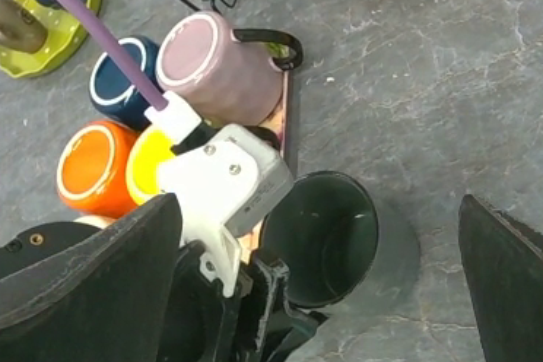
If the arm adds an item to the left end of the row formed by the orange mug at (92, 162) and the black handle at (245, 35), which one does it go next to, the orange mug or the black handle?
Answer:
The orange mug
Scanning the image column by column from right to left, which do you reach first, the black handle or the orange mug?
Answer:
The black handle
